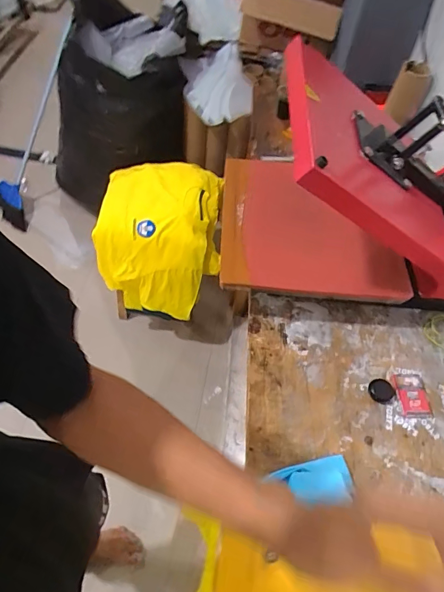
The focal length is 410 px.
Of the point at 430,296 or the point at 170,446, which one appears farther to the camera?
the point at 430,296

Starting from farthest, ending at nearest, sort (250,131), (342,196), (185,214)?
(250,131)
(185,214)
(342,196)

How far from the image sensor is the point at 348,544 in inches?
10.14

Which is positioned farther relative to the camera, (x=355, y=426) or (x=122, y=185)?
(x=122, y=185)

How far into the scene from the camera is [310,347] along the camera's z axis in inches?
34.23

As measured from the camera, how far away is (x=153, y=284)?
133.6cm

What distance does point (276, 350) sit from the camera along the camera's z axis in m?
0.857

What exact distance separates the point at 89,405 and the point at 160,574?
110.1 cm

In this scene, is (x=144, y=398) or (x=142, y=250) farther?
(x=142, y=250)

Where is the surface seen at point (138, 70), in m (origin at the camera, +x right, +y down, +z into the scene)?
(-0.270, -0.728, 1.332)

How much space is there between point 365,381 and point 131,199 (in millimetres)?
855

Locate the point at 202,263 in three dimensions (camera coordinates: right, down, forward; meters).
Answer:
(-0.060, -0.099, 1.270)

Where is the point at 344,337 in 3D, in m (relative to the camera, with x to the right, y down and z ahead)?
(0.264, 0.090, 0.889)

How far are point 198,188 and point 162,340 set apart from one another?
0.674 meters

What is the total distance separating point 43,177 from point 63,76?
595 millimetres

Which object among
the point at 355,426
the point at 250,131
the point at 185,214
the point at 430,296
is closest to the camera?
the point at 355,426

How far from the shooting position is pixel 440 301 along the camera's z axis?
3.041 feet

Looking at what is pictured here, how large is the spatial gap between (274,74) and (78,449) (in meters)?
1.562

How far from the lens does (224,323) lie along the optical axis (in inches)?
65.03

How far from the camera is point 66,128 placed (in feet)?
5.380

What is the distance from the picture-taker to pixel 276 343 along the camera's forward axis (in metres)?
0.865

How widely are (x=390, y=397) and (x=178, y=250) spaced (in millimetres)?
731

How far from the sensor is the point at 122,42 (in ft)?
5.057
